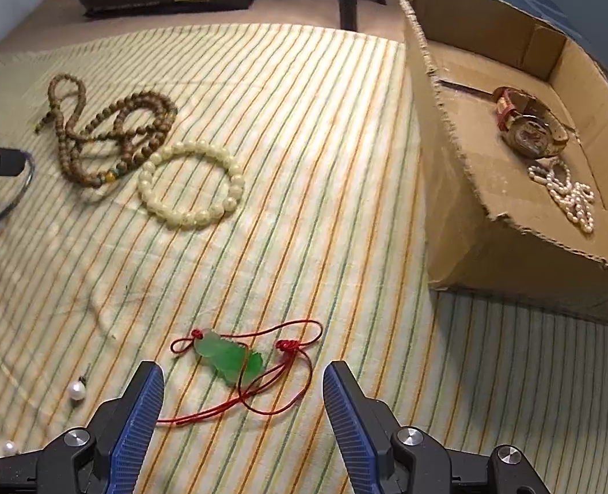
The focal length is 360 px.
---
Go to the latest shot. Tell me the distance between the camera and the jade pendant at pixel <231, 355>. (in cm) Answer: 14.0 centimetres or so.
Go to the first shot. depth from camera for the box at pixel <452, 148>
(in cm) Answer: About 12.0 centimetres.
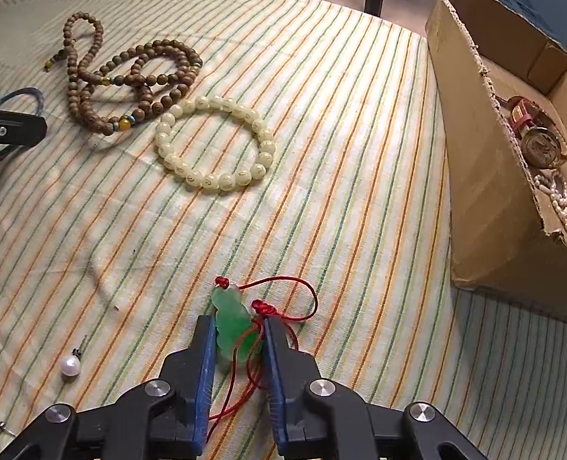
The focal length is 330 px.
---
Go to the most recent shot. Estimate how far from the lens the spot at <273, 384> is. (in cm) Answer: Its depth is about 8.3 centimetres.
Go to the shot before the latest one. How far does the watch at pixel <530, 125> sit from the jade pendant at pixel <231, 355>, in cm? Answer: That's roughly 22.8 centimetres.
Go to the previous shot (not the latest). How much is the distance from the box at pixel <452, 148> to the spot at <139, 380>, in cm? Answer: 13.3 centimetres
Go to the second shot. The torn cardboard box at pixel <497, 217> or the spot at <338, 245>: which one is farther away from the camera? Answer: The farther one is the spot at <338, 245>.
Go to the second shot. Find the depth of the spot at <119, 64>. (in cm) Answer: Approximately 18.3 centimetres.
